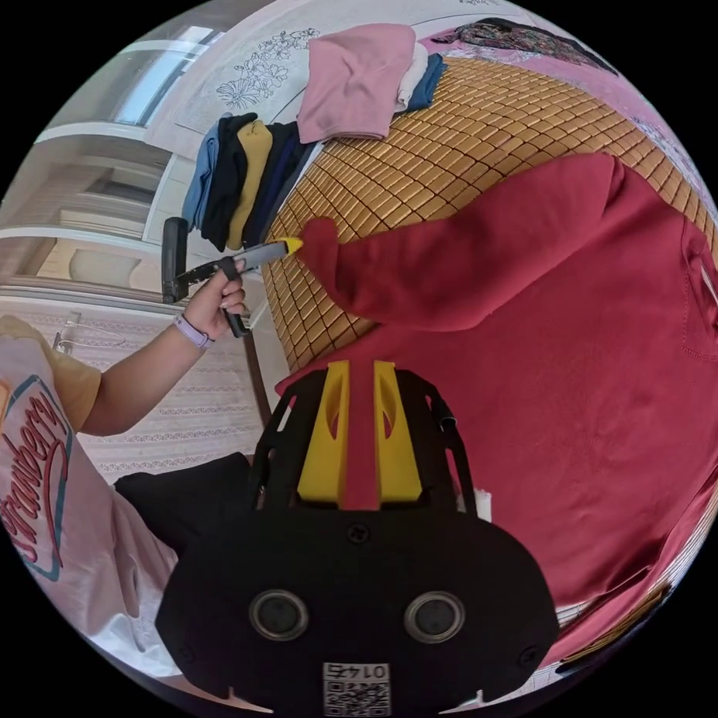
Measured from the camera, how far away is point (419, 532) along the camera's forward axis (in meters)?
0.04

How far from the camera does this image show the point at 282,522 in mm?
45

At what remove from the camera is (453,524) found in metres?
0.04

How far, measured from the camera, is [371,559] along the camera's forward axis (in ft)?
0.12

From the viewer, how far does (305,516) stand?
0.05m

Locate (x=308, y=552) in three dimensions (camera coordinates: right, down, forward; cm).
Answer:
(-1.2, 4.6, 3.9)

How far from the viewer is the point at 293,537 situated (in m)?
0.04

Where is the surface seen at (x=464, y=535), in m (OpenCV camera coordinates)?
(0.027, 0.044, 0.040)

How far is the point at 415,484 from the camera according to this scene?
0.06m

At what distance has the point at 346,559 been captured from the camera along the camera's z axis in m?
0.04

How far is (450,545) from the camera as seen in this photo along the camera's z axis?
39 millimetres
